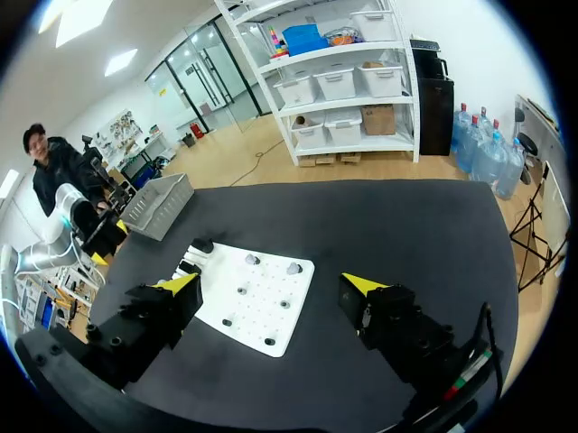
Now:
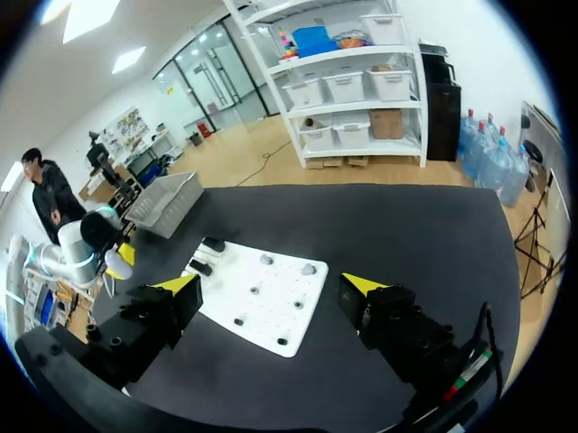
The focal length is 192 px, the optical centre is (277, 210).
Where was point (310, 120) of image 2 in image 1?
[301, 118]
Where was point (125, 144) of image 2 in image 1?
[118, 147]
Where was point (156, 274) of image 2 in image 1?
[148, 276]
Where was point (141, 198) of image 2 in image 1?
[134, 201]
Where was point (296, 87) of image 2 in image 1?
[287, 86]
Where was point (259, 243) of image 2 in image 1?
[248, 243]
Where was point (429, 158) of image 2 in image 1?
[422, 153]
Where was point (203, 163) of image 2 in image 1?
[196, 164]
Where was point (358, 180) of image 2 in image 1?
[351, 177]
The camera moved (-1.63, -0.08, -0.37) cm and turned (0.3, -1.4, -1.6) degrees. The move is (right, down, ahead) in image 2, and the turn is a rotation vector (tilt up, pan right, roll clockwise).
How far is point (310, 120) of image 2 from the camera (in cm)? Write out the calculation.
Match in image 1: (301, 118)
Lens distortion: too large to triangulate
Depth by eye ≈ 135.8 cm
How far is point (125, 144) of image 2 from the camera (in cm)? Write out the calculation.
Match in image 1: (118, 147)
Lens distortion: too large to triangulate
Depth by eye ≈ 303.2 cm
